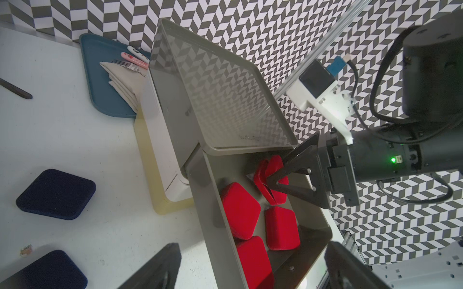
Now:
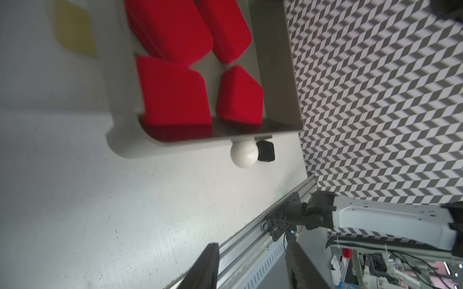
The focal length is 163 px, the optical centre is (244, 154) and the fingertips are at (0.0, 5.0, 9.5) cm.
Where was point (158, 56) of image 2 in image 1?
[241, 241]
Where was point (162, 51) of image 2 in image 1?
[241, 236]
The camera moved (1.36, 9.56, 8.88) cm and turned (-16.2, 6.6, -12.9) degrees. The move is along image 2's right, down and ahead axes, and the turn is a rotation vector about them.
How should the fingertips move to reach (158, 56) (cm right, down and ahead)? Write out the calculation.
Same point in image 1: (241, 241)
Lens distortion: small, but non-square pixels can throw off triangulation
Depth ~ 12.3 cm
Right of the camera ~ -6.5 cm
Down from the camera ~ -7.0 cm
Offset = (right, down, depth) - fingertips = (-6.5, -7.0, 12.3) - (0.0, 5.0, 9.5) = (-6.5, -12.0, 2.8) cm
Would closing now pinch that exact spot? no
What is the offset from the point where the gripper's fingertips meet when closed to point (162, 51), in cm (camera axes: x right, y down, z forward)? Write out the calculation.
Same point in image 1: (241, 236)
Lens distortion: small, but non-square pixels can throw off triangulation
Depth ~ 11.9 cm
Right of the camera ~ -6.1 cm
Down from the camera ~ -7.1 cm
Offset = (right, down, depth) - fingertips = (-6.1, -7.1, 11.9) - (0.0, 5.0, 9.5) = (-6.1, -12.1, 2.4) cm
Would closing now pinch that exact spot? no
